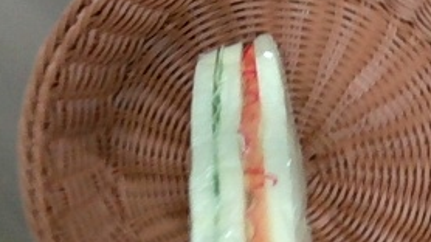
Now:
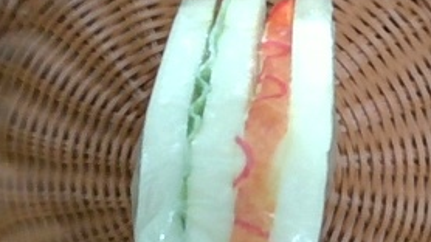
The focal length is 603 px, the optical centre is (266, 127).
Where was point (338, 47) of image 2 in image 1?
[356, 68]
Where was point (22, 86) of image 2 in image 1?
[139, 125]
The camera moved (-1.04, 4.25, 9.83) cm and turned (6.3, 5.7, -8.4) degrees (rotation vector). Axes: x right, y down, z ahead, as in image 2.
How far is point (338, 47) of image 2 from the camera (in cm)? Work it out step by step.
Same point in image 1: (356, 68)
Lens distortion: small
Without the rotation = (356, 68) rotated by (-6.3, -5.7, 8.4) degrees = (298, 144)
Parallax in y = 144 − 47 = 97 px
Pixels from centre = 144 − 127 = 17 px
Depth = (focal length × move down − pixels from centre × move ahead) ÷ parallax = (603 × 4.25 − 17 × 9.83) ÷ 97 = (2562.75 − 167.11) ÷ 97 = 2395.64 ÷ 97 = 24.7 cm
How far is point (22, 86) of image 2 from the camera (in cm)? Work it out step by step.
Same point in image 1: (139, 125)
Lens distortion: small
Without the rotation = (139, 125) rotated by (-6.3, -5.7, 8.4) degrees = (71, 169)
Parallax in y = 169 − 86 = 83 px
Pixels from centre = 169 − 127 = 42 px
Depth = (focal length × move down − pixels from centre × move ahead) ÷ parallax = (603 × 4.25 − 42 × 9.83) ÷ 83 = (2562.75 − 412.86) ÷ 83 = 2149.89 ÷ 83 = 25.9 cm
